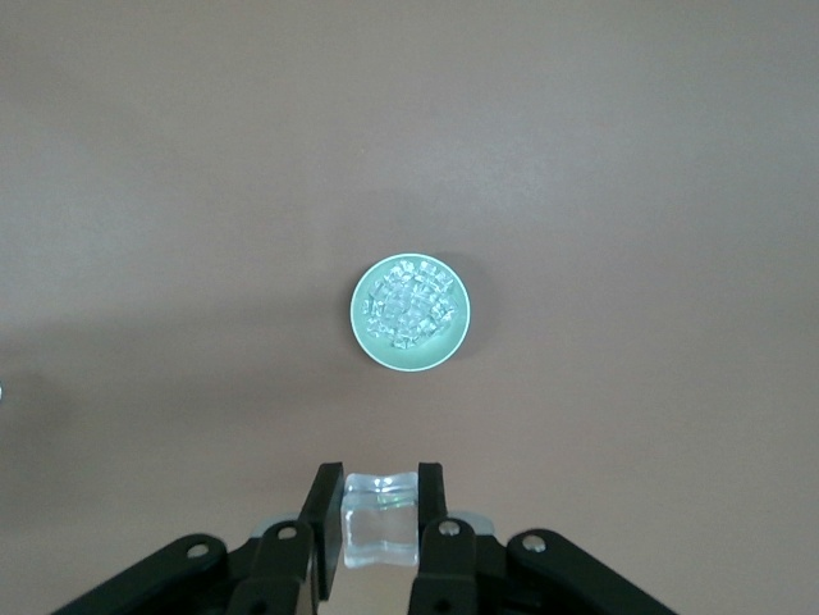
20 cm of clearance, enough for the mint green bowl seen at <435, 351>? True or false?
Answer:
true
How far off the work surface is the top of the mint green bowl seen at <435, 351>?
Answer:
around 4.5 cm
